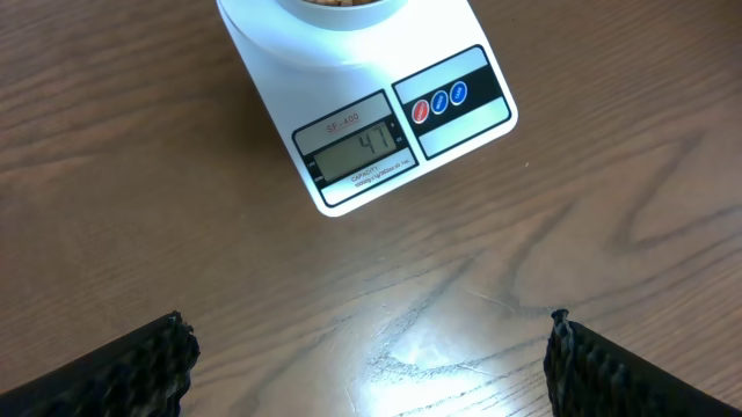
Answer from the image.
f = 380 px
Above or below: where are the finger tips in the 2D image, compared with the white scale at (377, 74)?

In the 2D image, the finger tips are below the white scale at (377, 74).

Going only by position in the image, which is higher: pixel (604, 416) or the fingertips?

The fingertips are higher in the image.

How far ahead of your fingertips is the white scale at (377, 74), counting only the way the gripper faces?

About 19 cm.

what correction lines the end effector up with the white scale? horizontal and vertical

Just 0 cm right and 4 cm up.

